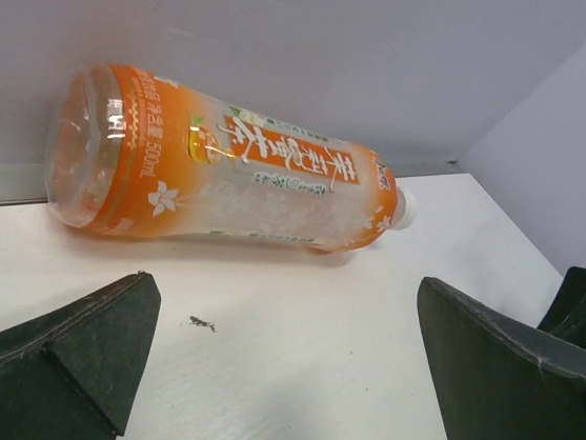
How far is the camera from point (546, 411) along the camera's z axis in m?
0.069

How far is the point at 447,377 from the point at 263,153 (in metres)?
0.116

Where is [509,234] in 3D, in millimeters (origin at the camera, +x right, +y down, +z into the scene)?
(283, 19, 589)

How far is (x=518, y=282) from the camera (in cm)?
48.0

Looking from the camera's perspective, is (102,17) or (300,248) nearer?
(102,17)

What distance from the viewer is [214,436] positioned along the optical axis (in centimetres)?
16.2

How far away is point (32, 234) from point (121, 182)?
4.7 cm

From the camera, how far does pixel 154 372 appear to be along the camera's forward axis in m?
0.165

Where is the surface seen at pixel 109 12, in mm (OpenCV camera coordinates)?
(-71, -81, 179)

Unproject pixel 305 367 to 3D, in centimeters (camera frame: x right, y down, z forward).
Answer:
(0.6, 6.9, 21.2)

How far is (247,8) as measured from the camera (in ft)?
0.725

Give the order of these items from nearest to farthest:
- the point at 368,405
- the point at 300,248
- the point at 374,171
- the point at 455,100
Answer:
the point at 368,405 → the point at 374,171 → the point at 300,248 → the point at 455,100

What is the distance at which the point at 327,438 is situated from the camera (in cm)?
19.2

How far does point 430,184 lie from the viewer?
0.517 meters

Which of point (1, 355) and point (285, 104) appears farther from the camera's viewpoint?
point (285, 104)

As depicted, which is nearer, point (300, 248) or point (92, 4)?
point (92, 4)

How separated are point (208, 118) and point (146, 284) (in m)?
0.072

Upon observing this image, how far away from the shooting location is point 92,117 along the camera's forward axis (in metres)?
0.160

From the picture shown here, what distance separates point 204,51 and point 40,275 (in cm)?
12.8

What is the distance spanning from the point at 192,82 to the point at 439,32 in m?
0.218

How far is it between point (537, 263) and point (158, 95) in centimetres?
55.7

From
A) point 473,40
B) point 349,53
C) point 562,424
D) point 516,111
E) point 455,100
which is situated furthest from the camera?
point 516,111

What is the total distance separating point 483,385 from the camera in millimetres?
93
